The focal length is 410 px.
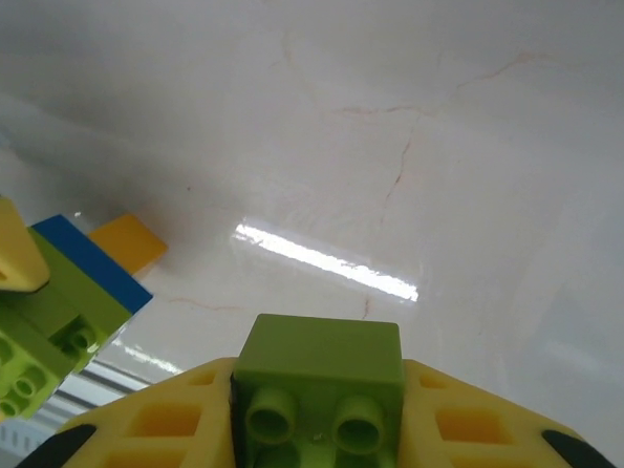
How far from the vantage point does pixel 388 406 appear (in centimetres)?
7.5

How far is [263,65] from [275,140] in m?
0.04

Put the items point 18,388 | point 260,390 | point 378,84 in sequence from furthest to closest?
point 378,84
point 18,388
point 260,390

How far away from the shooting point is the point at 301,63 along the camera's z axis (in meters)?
0.20

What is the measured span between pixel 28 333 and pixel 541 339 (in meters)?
0.24

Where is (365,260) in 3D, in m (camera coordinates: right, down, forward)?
(0.029, 0.015, 0.227)

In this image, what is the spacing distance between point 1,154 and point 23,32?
0.08 m

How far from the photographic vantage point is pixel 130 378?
0.959 ft

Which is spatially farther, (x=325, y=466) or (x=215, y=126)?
(x=215, y=126)

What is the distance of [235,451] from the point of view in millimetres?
81

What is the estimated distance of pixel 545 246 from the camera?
206 mm

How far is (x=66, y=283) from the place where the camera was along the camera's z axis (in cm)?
18.1

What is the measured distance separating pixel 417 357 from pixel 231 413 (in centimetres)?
18.8

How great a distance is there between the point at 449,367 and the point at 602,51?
0.17 meters

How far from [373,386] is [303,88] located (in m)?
0.16

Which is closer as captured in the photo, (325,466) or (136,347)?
(325,466)

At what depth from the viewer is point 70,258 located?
0.19 meters

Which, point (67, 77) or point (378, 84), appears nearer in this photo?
point (378, 84)

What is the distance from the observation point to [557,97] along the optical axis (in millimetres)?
183

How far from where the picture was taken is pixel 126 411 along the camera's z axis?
2.68 inches

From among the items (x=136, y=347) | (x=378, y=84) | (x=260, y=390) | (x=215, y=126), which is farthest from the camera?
(x=136, y=347)

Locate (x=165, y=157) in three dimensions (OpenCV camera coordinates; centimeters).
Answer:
(-8.2, -4.2, 23.0)

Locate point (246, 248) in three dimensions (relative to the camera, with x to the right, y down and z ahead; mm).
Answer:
(-38, 8, 238)
